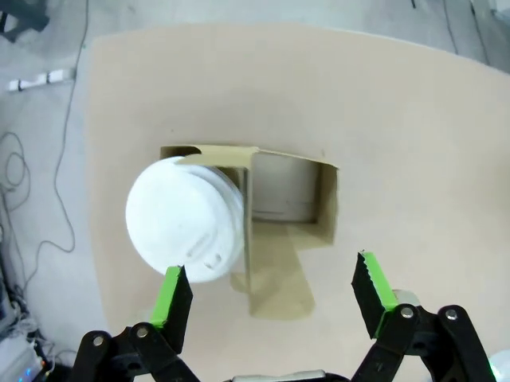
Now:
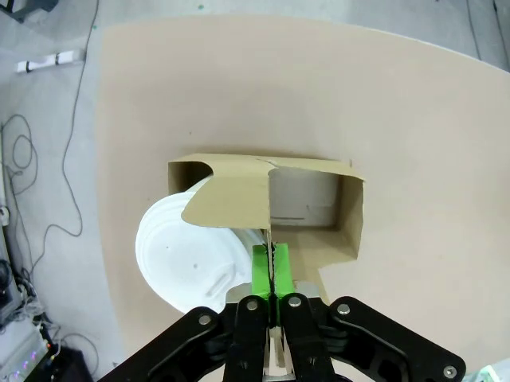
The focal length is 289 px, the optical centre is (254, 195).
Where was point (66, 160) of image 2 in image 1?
[58, 176]
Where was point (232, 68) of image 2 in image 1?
[213, 75]
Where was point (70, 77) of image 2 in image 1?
[61, 95]
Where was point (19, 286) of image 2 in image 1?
[13, 302]
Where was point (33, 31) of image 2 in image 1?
[24, 50]
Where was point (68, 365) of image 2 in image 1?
[62, 381]
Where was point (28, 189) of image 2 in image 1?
[21, 205]
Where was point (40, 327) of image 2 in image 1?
[34, 344]
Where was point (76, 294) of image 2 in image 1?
[69, 311]
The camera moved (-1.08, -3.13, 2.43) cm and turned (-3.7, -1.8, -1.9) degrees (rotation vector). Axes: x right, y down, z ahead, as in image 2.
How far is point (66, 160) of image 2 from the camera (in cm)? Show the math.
Match in image 1: (58, 176)
Lens distortion: too large to triangulate
Depth by eye ≈ 122.1 cm
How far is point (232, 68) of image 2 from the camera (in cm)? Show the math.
Match in image 1: (213, 75)
Lens distortion: too large to triangulate
Depth by eye ≈ 31.7 cm
